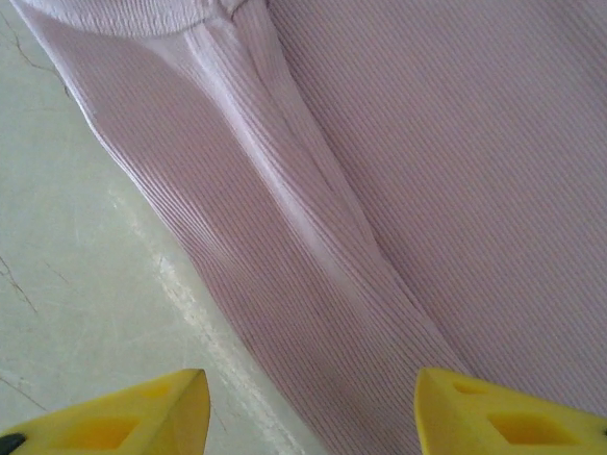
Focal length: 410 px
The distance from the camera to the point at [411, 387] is 12.5 cm.
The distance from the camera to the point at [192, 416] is 8.1 cm.
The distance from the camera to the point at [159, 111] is 14.3 cm.
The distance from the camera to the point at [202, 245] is 13.9 cm.
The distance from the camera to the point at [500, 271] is 12.2 cm.
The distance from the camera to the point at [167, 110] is 14.2 cm.
